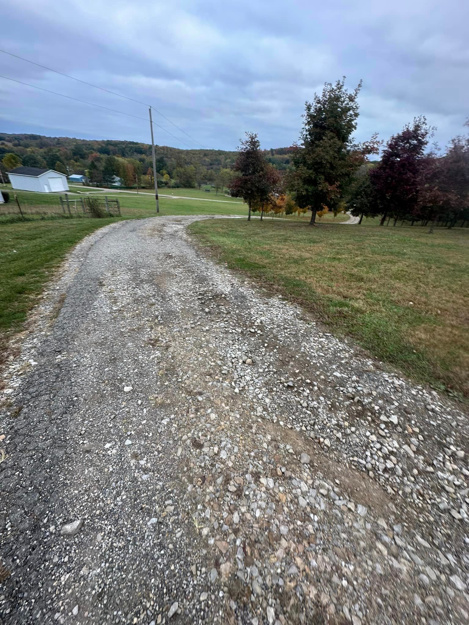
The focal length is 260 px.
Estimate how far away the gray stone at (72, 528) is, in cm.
234.4
